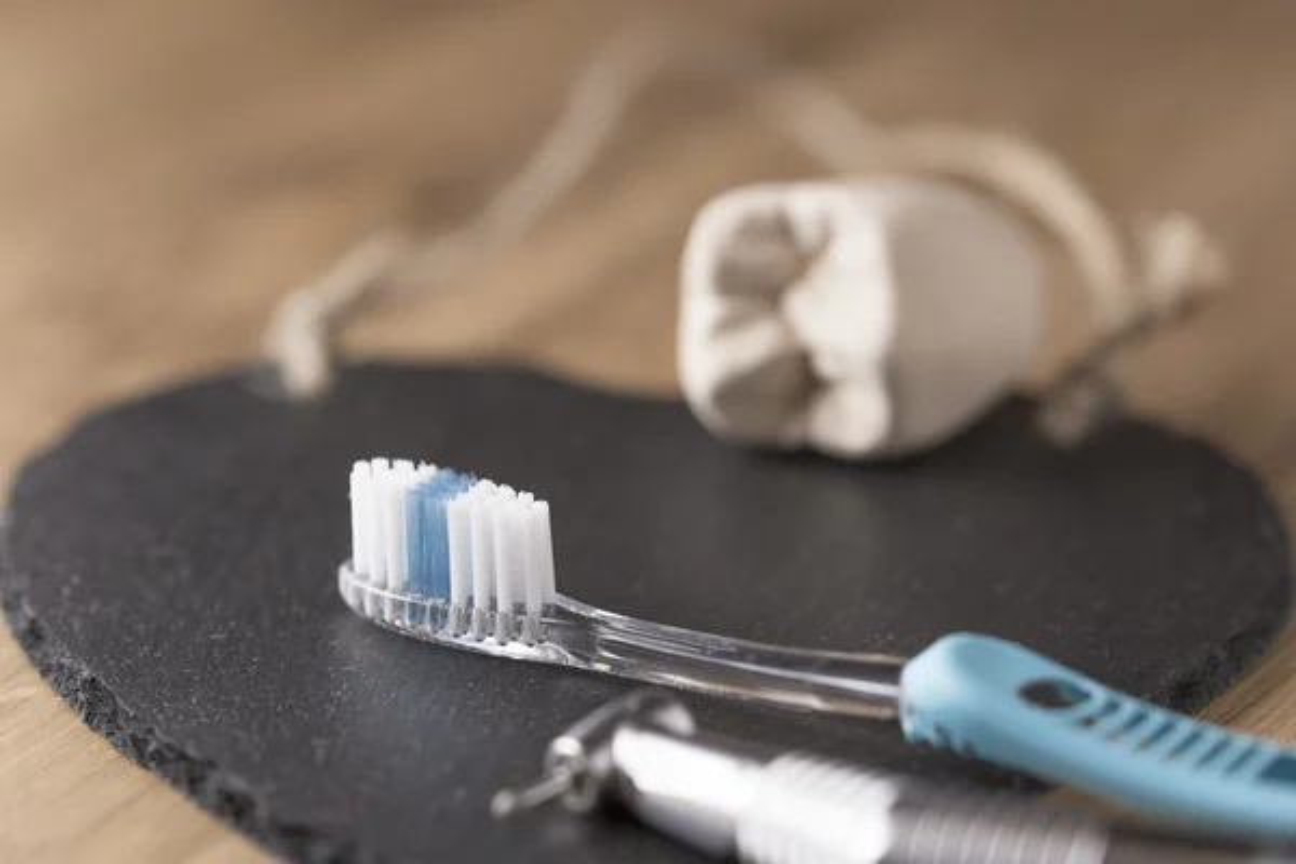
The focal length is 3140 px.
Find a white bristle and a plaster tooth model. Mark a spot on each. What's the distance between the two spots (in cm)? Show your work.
White bristle: at (474, 551), depth: about 29.4 cm
Plaster tooth model: at (856, 312), depth: about 33.4 cm
Difference in the image plane: about 4.5 cm
Depth difference = 33.4 - 29.4 = 4.0 cm
Total distance = sqrt(difference in the image plane^2 + depth difference^2) = sqrt(4.5^2 + 4.0^2) = 6.0 cm
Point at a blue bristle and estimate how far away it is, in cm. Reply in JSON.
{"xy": [433, 532], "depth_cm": 29.7}
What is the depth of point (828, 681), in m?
0.284
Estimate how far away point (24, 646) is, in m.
0.310
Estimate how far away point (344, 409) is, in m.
0.362
